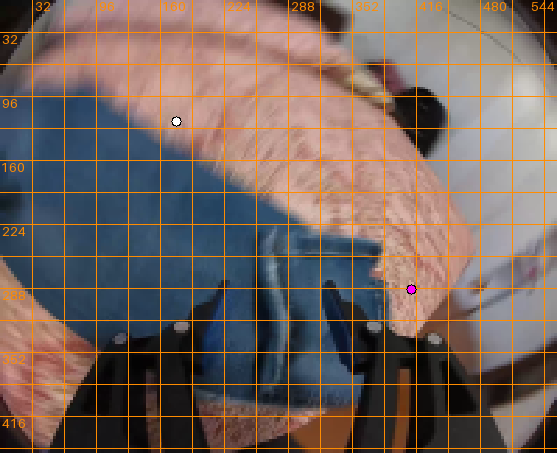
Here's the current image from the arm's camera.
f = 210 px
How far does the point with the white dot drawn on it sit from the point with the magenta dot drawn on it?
roughly 36.5 centimeters
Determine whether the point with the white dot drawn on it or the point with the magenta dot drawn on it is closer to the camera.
the point with the white dot drawn on it
